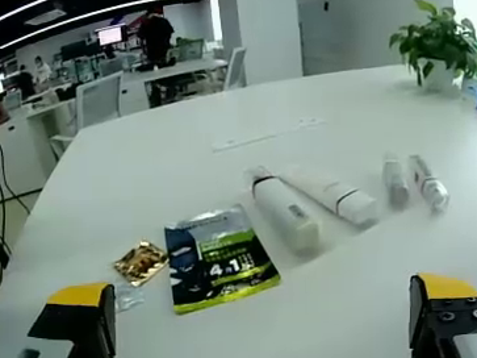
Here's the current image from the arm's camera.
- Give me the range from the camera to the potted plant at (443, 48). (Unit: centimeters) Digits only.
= 78
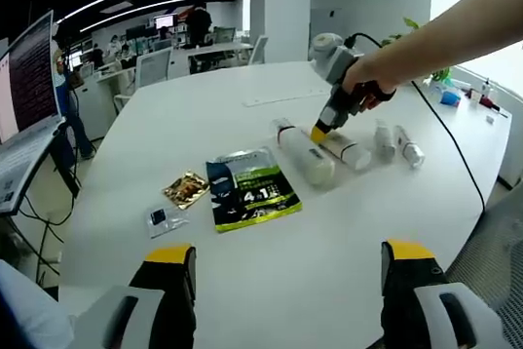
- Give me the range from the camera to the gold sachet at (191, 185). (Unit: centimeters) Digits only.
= 30
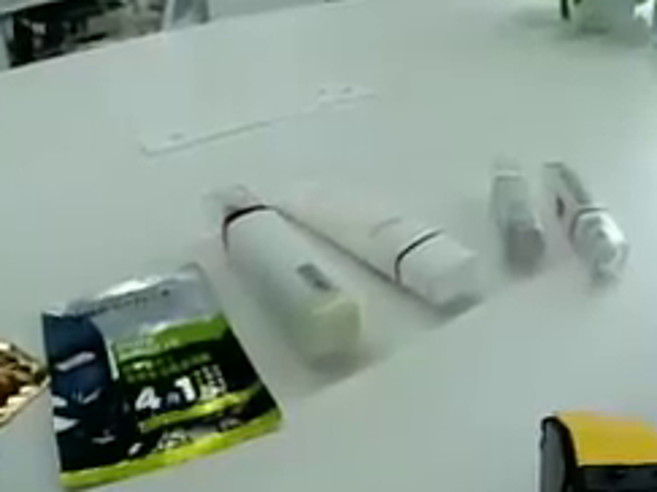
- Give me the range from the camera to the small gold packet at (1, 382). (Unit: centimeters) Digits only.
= 31
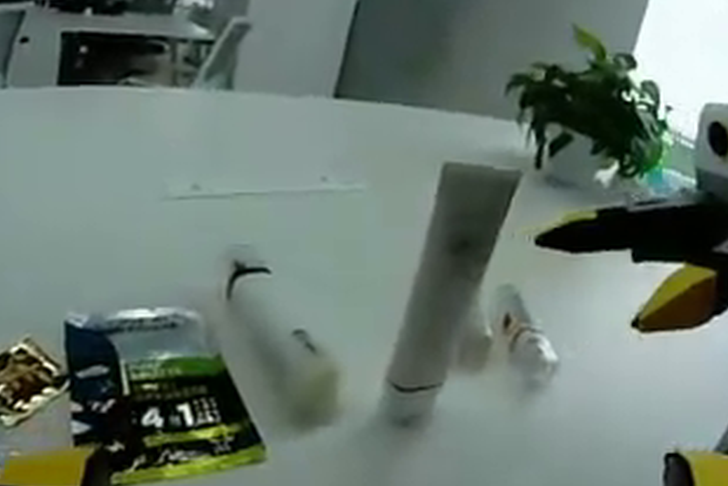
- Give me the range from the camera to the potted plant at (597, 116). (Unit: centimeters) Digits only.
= 99
